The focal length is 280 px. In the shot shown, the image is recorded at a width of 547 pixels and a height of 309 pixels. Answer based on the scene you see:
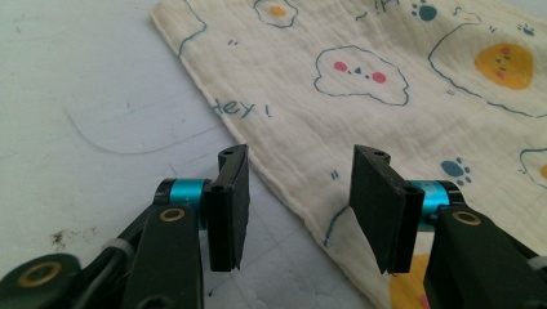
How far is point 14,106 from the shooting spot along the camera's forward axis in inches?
4.51

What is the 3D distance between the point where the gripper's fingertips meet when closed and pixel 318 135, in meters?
0.029

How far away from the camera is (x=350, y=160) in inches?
5.14

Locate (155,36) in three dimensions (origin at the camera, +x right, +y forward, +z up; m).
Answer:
(-0.064, 0.151, 0.064)

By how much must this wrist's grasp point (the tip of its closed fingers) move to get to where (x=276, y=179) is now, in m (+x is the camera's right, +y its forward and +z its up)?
(-0.008, 0.005, -0.003)

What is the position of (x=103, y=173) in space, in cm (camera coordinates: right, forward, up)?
(-6.5, 10.6, -0.7)

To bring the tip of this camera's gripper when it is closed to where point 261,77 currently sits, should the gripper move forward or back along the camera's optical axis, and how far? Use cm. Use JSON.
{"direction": "forward", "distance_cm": 3.5}

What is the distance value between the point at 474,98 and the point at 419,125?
5.4 centimetres

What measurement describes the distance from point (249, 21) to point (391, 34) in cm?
9.6

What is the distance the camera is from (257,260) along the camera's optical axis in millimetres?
100

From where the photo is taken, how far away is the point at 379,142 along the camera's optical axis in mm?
130

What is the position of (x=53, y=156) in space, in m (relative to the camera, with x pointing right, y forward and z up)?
(-0.084, 0.107, -0.001)

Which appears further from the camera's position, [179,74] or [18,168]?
[179,74]

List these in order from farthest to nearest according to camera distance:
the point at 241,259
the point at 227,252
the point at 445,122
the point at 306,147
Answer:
1. the point at 445,122
2. the point at 306,147
3. the point at 241,259
4. the point at 227,252

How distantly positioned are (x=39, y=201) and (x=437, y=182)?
13.2cm

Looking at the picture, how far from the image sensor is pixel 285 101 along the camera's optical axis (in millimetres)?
143

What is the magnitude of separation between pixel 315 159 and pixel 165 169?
0.210 feet

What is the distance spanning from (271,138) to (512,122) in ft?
0.476

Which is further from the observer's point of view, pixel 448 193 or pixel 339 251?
pixel 339 251

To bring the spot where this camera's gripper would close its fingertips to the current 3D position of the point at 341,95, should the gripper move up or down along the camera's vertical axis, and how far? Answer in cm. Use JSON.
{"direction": "up", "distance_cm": 3.9}

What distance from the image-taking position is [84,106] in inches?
4.74

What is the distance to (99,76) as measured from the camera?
13.0 cm

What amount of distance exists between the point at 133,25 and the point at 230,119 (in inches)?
3.23

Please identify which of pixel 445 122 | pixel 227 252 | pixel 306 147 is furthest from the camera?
pixel 445 122

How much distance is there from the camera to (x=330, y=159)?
0.129 meters

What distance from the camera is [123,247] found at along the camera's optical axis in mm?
63
